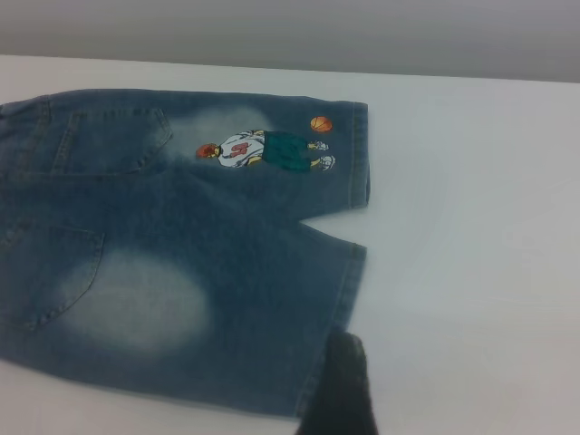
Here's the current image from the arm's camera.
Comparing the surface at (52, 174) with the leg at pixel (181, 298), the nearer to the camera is the leg at pixel (181, 298).
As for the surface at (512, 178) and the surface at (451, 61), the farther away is the surface at (451, 61).
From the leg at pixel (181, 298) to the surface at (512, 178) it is 36.7 cm.
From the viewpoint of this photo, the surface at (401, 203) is 58.1 cm away.
